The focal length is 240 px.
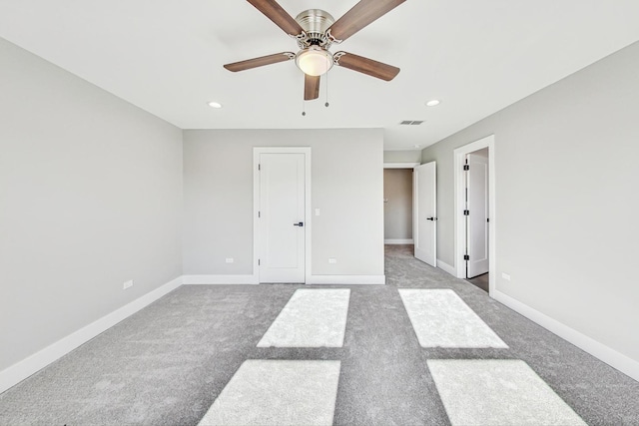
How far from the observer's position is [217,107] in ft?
9.35

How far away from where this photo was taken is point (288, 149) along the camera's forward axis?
3.69m

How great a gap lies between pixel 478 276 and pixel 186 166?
5.12 m

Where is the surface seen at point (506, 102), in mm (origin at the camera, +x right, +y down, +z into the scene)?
(2156, -1277, 2740)

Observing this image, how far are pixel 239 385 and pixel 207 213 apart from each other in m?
2.69

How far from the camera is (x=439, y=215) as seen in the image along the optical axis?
455cm

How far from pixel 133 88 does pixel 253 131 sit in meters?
1.57

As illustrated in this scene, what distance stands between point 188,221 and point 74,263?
5.32ft

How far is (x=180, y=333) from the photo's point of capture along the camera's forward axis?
7.68 feet

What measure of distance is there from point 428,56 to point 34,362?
386 cm

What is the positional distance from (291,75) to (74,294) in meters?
2.78

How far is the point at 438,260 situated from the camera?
15.0 ft

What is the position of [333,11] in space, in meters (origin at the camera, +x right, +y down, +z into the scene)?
(0.09, -1.23, 1.45)

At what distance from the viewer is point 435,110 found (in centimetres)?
297

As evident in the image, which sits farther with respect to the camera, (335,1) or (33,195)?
(33,195)

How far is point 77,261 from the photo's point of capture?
218 centimetres

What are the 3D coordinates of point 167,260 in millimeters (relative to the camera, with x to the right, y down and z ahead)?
(-2166, 682, 3385)

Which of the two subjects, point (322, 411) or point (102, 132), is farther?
point (102, 132)

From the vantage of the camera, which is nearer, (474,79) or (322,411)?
(322,411)

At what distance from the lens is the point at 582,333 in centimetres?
208

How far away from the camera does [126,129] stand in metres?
2.69

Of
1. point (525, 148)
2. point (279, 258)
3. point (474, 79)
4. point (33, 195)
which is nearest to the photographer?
point (33, 195)

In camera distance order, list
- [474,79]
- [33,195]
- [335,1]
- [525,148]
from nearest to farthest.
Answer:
[335,1], [33,195], [474,79], [525,148]
